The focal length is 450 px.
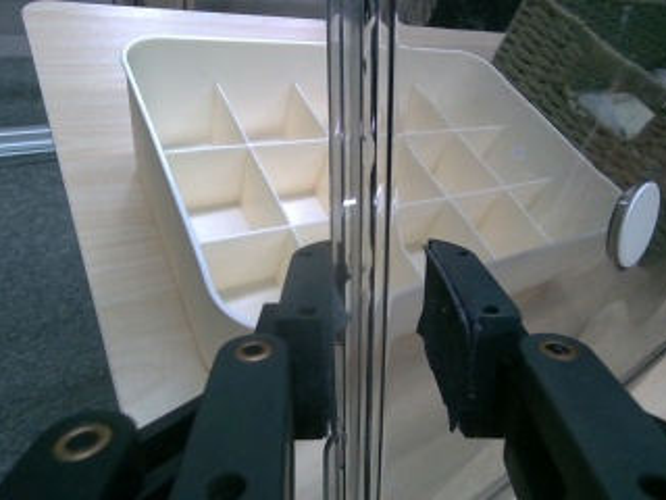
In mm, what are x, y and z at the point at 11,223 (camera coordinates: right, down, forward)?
(-668, -54, 931)

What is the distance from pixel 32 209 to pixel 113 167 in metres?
0.84

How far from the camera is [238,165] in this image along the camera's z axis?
0.894 feet

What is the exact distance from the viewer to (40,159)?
1045mm

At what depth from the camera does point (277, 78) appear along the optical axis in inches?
12.35

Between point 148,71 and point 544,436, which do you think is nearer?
point 544,436

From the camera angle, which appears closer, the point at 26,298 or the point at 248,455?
the point at 248,455

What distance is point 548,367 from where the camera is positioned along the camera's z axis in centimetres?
6.7

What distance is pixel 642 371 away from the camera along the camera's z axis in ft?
1.04

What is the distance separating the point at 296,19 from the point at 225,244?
14.83 inches

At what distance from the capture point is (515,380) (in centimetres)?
7.2

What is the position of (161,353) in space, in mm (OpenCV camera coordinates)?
(-86, 52, 225)

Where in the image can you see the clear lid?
(361, 157)

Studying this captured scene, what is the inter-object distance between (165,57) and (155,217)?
95 mm

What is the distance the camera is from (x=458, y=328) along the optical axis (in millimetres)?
80

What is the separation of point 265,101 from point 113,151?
4.25 inches

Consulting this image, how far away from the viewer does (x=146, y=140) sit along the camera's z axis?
22.6cm

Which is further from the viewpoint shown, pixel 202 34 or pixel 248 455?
pixel 202 34
